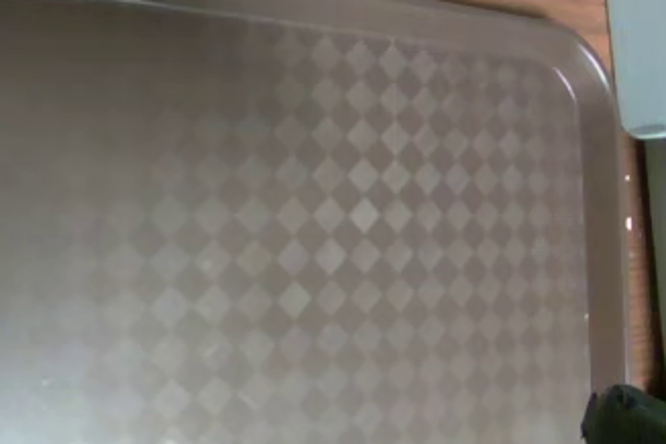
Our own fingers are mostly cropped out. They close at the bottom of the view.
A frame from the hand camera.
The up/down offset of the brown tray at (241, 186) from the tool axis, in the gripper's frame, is 4.6 cm down.
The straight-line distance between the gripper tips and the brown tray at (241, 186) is 18.2 cm.
